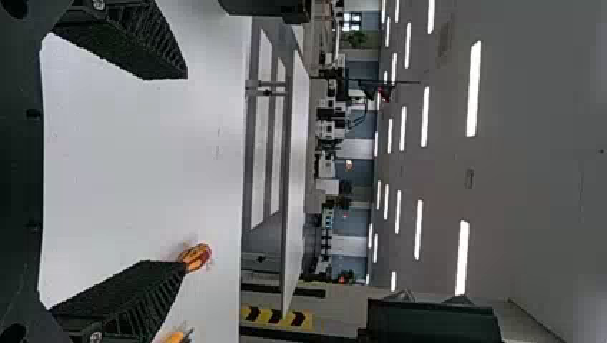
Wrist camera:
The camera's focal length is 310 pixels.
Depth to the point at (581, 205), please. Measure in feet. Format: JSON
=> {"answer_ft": 7.4}
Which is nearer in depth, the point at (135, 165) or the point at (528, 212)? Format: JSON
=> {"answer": "point at (135, 165)"}
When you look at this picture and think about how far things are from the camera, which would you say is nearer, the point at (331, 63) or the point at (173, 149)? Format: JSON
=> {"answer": "point at (173, 149)"}
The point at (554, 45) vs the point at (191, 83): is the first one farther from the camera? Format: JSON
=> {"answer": true}
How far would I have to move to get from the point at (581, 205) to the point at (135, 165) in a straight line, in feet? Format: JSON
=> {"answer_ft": 9.6}
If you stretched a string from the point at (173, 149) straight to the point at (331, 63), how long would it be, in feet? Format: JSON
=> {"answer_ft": 28.8}
